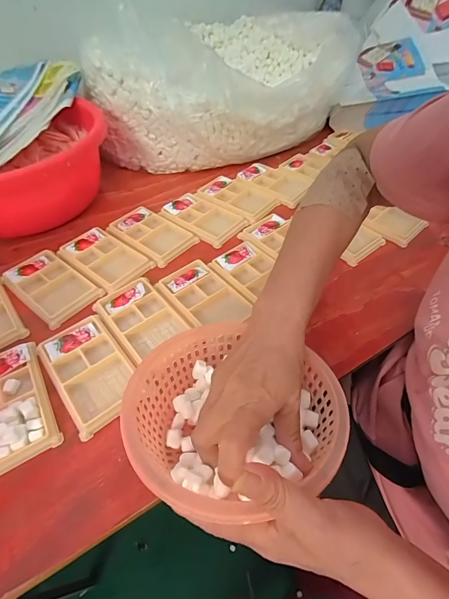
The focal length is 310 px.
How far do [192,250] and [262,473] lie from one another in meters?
0.361

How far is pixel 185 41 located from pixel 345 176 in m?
0.470

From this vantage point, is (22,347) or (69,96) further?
(69,96)

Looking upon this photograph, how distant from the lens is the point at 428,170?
0.838 feet

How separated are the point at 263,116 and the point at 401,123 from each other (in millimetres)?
350

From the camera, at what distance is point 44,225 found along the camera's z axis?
50.7cm

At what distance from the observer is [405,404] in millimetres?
334

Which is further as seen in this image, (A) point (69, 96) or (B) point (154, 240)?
(A) point (69, 96)

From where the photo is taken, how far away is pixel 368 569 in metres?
0.160

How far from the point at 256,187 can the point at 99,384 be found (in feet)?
1.362

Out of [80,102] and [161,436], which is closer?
[161,436]

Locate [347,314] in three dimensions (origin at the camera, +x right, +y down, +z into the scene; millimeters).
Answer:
(156, 21, 388)

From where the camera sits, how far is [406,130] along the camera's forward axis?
27.4cm

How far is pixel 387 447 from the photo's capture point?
315mm

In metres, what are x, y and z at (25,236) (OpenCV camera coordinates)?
(-0.311, -0.096, 0.508)

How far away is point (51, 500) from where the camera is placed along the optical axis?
0.268 m

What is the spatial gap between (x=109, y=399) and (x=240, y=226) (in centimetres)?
32.1

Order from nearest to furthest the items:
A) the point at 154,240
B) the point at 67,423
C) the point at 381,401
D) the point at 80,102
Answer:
1. the point at 67,423
2. the point at 381,401
3. the point at 154,240
4. the point at 80,102

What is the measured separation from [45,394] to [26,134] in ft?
1.357

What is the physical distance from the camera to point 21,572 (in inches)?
9.26

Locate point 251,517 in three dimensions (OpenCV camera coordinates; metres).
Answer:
(0.016, 0.130, 0.175)

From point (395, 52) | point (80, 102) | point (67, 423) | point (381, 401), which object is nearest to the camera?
point (67, 423)

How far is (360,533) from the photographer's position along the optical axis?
0.165 metres
